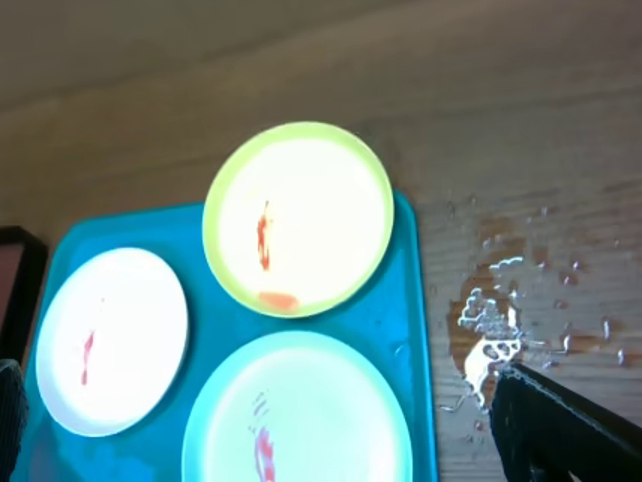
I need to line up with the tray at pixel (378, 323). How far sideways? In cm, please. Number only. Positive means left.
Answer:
-10.1
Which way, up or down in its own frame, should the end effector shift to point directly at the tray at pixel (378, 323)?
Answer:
down
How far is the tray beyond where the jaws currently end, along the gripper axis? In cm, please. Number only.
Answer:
26.4
